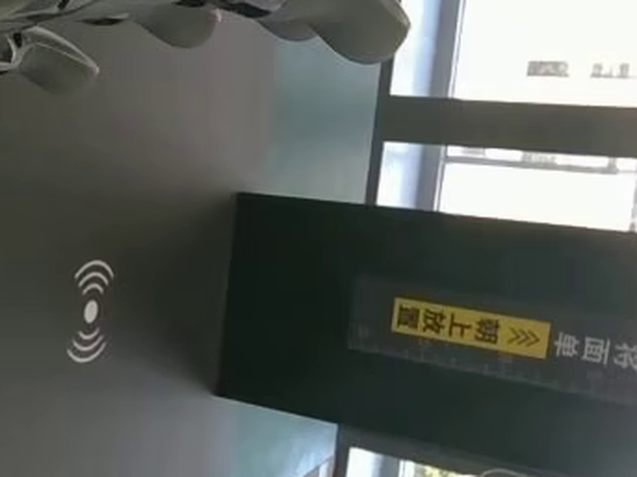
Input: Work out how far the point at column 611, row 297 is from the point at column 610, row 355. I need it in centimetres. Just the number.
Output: 2.9
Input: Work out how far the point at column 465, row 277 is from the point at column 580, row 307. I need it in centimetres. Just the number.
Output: 6.0
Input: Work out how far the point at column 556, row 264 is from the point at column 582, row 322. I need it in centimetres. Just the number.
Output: 3.2
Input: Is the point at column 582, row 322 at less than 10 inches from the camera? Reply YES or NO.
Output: NO
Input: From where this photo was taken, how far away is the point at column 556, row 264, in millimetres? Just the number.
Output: 445
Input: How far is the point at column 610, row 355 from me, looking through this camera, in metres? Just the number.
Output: 0.435
